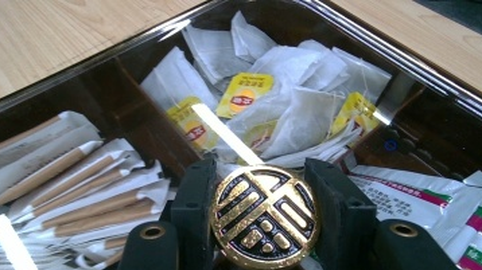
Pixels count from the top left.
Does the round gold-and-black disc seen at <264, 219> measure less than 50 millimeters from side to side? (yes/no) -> yes
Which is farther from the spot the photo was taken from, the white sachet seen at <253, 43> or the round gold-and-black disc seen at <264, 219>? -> the white sachet
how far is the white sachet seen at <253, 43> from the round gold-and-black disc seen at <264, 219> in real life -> 15.0 centimeters
